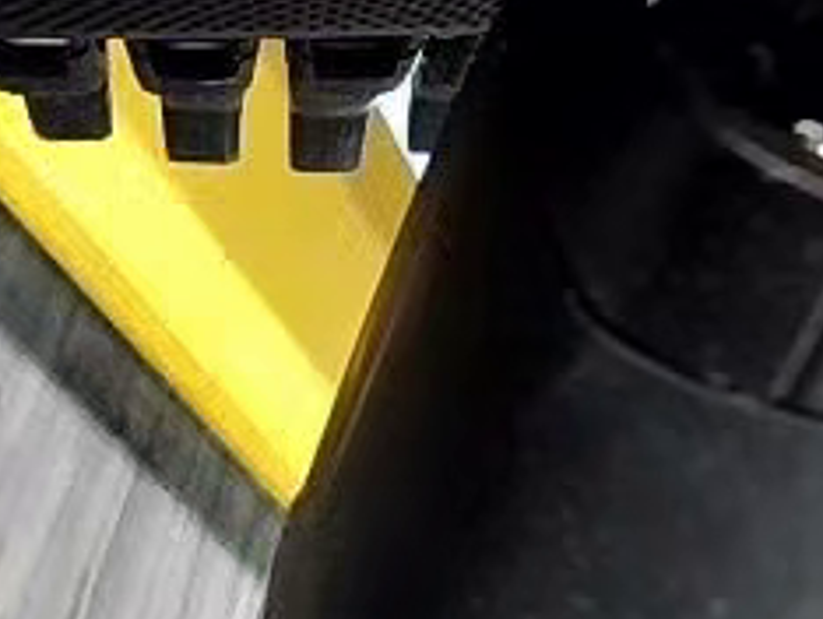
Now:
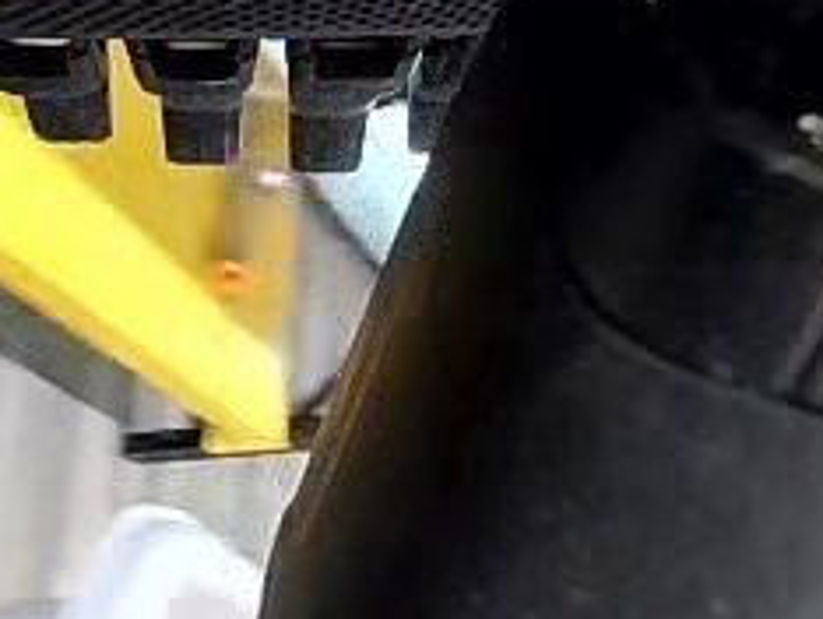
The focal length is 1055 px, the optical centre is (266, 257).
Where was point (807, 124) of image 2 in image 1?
on the gripper
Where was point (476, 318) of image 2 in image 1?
on the gripper
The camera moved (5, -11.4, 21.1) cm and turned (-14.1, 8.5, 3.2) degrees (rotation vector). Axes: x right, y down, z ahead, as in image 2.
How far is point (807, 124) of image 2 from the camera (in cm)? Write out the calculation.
Match in image 1: it moves with the camera, so can't triangulate
Depth by eye ≈ 5.4 cm
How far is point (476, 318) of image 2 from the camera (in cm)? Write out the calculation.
Match in image 1: it moves with the camera, so can't triangulate
Depth by eye ≈ 6.1 cm
